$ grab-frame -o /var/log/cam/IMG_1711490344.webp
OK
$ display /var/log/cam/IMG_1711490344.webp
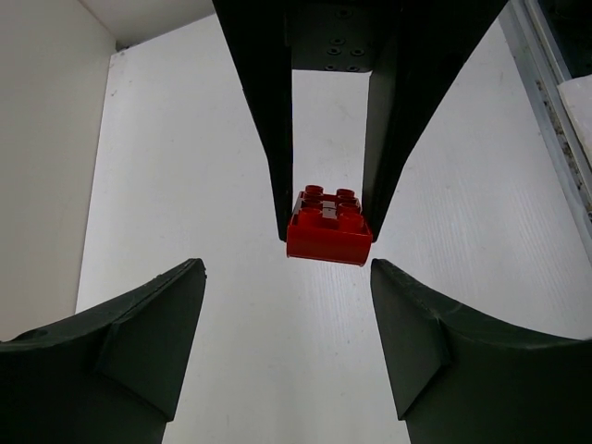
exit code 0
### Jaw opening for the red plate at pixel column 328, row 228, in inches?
Something like 1.2 in.

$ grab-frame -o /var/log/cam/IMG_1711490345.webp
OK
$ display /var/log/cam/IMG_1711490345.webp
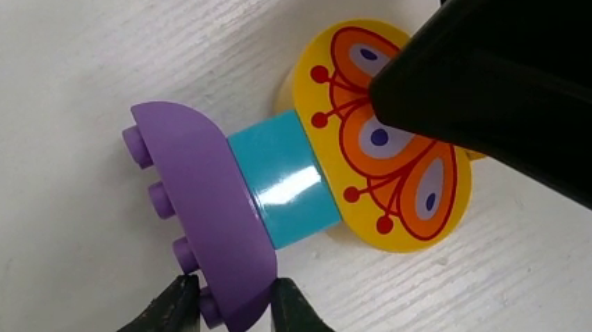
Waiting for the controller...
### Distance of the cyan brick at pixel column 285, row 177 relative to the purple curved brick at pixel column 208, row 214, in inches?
0.8 in or so.

